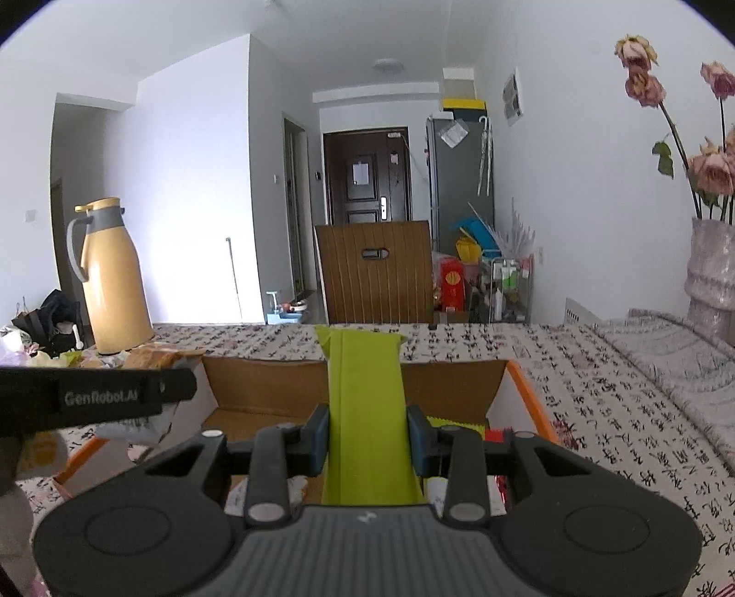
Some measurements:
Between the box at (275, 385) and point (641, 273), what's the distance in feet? That's roughly 3.4 feet.
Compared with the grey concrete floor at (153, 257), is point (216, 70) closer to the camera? I can't spot any grey concrete floor.
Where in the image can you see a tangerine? I can't spot any tangerine.
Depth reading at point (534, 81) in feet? 4.3 feet, roughly.
